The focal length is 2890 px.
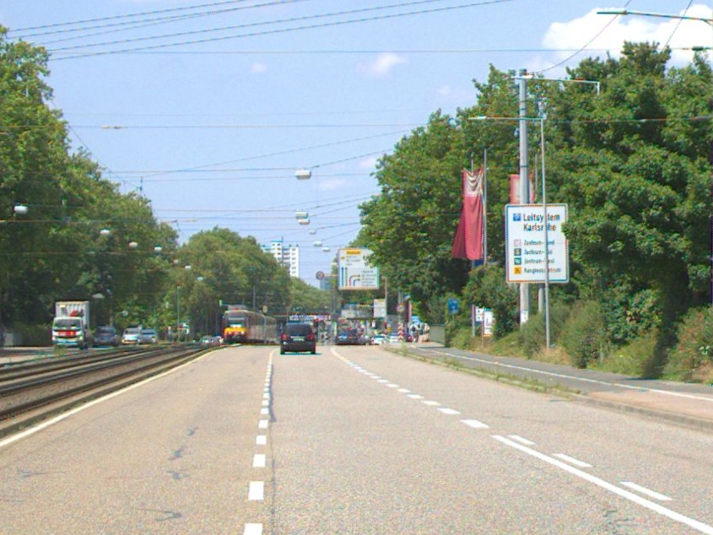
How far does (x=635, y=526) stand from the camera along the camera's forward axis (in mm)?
21130

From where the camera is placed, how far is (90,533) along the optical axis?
20662 millimetres

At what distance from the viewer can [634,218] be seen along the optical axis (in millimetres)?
68183

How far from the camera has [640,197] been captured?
224 ft

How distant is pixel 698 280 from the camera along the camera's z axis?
7083 centimetres

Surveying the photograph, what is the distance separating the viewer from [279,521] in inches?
852

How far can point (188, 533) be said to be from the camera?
20.6 meters

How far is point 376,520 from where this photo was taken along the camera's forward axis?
21.8 meters

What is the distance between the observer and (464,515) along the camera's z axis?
22.5 m
